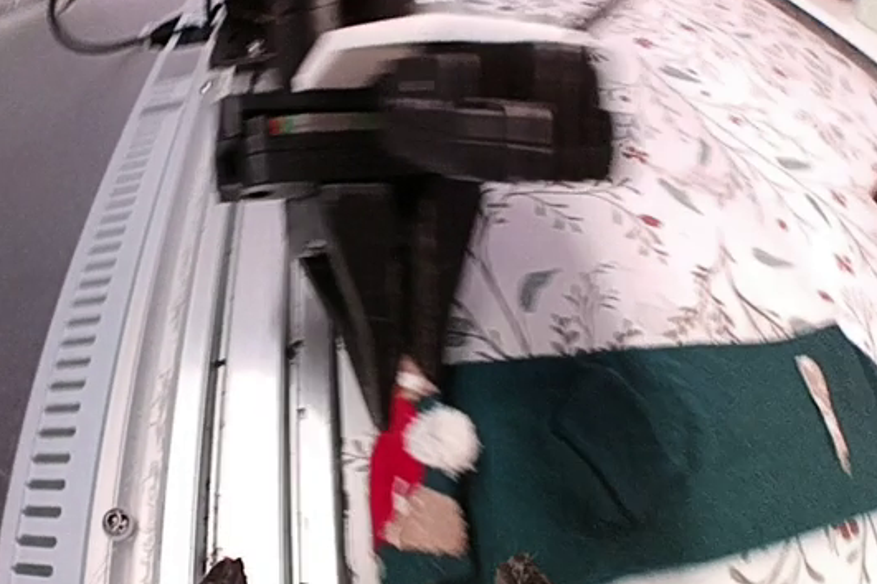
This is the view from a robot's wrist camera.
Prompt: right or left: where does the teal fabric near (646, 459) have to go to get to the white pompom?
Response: left

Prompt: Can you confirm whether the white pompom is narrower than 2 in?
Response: Yes

